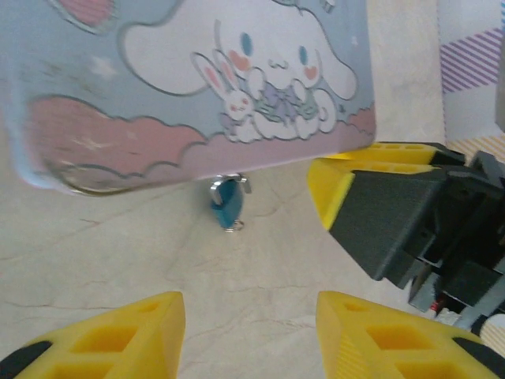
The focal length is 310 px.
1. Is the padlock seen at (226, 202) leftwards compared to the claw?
yes
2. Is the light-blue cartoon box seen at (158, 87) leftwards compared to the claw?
yes
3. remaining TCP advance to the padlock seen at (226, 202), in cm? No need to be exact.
Around 10 centimetres forward.
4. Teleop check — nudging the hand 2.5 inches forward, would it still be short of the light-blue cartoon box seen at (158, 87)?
no
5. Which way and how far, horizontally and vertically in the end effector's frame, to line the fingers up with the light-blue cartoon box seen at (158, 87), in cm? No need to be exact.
It's 3 centimetres left and 6 centimetres up.
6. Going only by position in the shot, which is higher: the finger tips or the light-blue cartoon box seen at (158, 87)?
In the shot, the light-blue cartoon box seen at (158, 87) appears higher than the finger tips.
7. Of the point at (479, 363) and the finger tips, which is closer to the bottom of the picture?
The point at (479, 363) is nearer the bottom of the picture than the finger tips.
